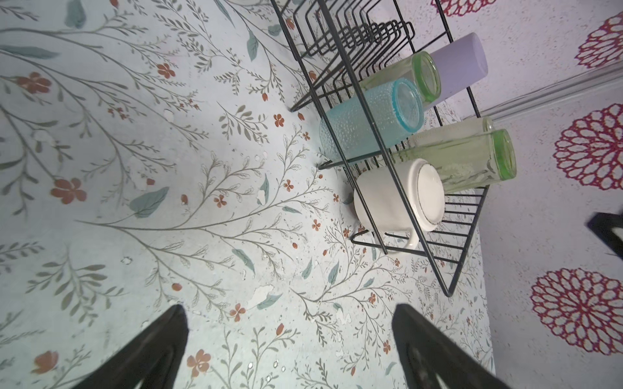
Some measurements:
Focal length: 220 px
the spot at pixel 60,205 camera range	155 mm
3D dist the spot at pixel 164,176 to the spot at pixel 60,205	68 mm
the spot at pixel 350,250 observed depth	318 mm
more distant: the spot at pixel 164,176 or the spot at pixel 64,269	the spot at pixel 164,176
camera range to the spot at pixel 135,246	176 mm
